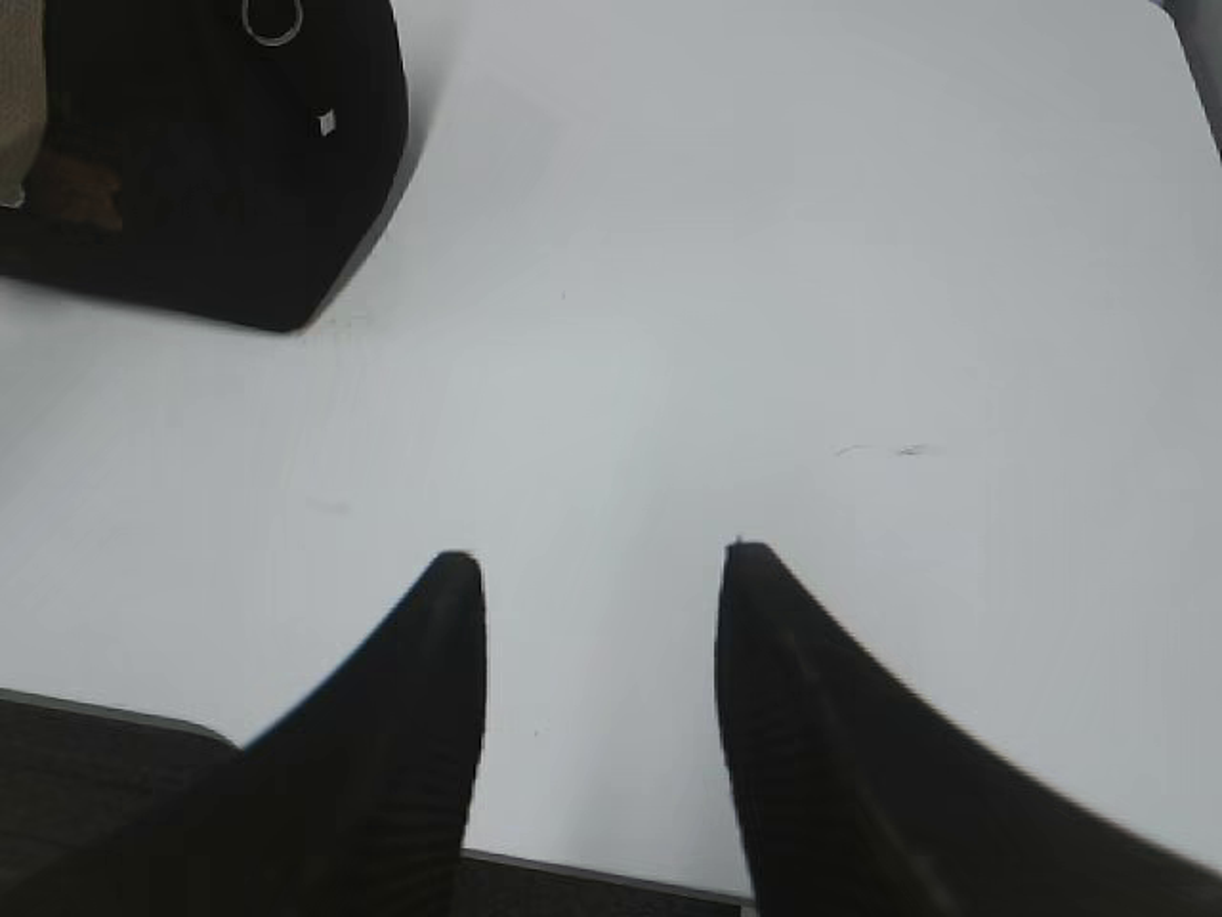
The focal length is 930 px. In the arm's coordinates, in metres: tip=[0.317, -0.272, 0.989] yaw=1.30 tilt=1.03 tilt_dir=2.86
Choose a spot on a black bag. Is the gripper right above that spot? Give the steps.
Black bag: at (210, 153)
Spot straight below the gripper: (583, 888)
Gap right in the picture ≈ -0.151 m
Gap up in the picture ≈ 0.262 m
Picture right, in the arm's axes = (cos(yaw), sin(yaw)) = (cos(1.30), sin(1.30)) = (0.267, 0.964)
Picture up, in the arm's axes = (-sin(yaw), cos(yaw)) = (-0.964, 0.267)
Move = gap right * picture right + gap up * picture up = -0.151 * (0.267, 0.964) + 0.262 * (-0.964, 0.267) = (-0.293, -0.076) m
New position = tip + move = (0.317, -0.272) + (-0.293, -0.076) = (0.024, -0.348) m
Distance to move = sqrt((-0.293)^2 + (-0.076)^2) = 0.303 m
Lined up (within 0.02 m)? 0.303 >= 0.02, so no
